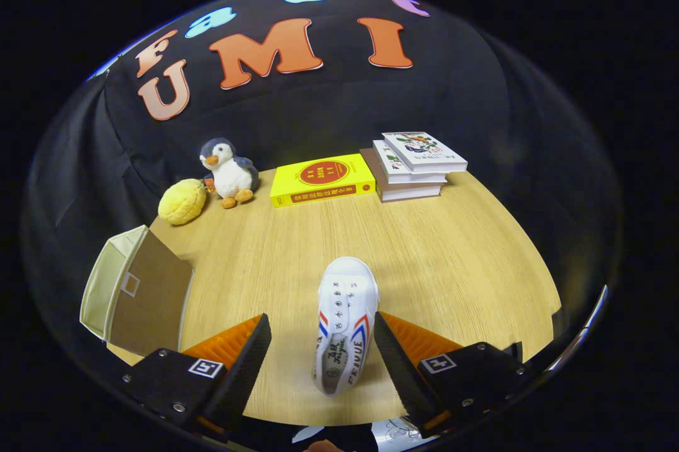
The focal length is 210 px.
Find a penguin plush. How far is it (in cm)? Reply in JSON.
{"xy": [235, 174], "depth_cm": 52.5}
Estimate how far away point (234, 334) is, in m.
0.108
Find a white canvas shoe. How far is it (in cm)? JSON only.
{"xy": [347, 289], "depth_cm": 25.7}
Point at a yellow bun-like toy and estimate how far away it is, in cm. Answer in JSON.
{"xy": [182, 201], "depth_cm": 51.0}
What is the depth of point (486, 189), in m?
0.425
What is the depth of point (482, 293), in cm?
25.1
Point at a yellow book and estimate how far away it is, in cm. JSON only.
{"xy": [336, 176], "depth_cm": 51.1}
